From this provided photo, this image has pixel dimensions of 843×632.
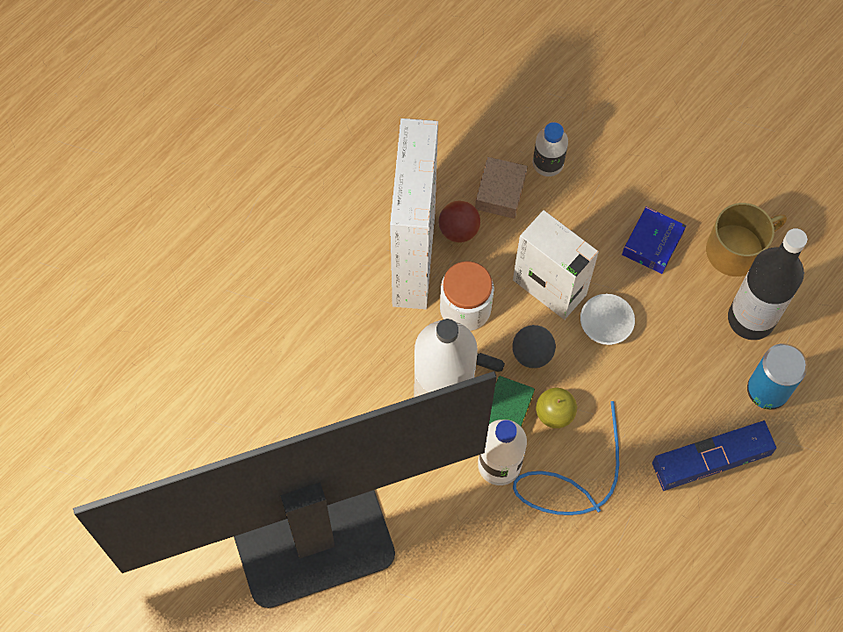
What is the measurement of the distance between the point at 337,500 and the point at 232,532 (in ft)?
0.500

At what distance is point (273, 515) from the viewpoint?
6.944ft

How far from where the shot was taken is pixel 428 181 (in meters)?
2.174

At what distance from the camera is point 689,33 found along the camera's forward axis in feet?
8.607

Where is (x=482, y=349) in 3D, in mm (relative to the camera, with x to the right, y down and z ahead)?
(95, 53, 2409)

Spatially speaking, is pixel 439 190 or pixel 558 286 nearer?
pixel 558 286

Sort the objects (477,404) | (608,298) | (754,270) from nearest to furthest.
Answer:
(477,404) < (754,270) < (608,298)

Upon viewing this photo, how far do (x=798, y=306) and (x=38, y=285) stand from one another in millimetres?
1203

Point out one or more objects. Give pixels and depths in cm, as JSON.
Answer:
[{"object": "box", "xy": [554, 264], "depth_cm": 228.7}]

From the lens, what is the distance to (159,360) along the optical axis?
239.9 cm

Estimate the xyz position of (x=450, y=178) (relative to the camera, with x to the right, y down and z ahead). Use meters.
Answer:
(0.048, -0.224, 2.519)

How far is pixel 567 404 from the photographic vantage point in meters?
2.320

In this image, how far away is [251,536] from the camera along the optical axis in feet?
7.503

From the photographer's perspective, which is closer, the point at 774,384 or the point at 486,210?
the point at 774,384

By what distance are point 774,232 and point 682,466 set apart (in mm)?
401

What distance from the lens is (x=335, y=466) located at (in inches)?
78.89

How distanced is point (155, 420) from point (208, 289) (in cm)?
22.8

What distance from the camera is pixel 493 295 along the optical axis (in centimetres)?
236.2
